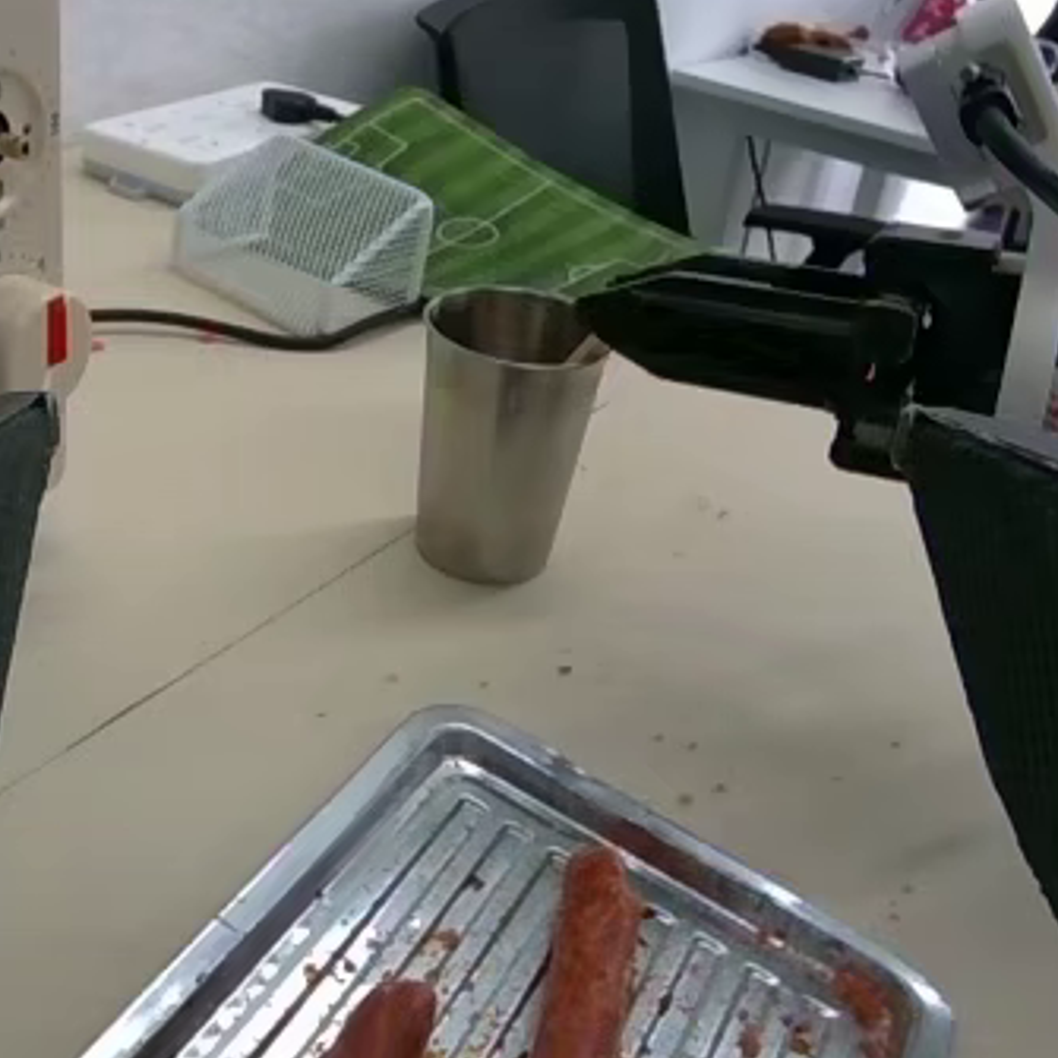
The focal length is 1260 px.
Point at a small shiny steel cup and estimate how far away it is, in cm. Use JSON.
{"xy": [510, 377], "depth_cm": 38.0}
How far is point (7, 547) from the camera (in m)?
0.089
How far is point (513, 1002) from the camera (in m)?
0.263
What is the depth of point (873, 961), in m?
0.278
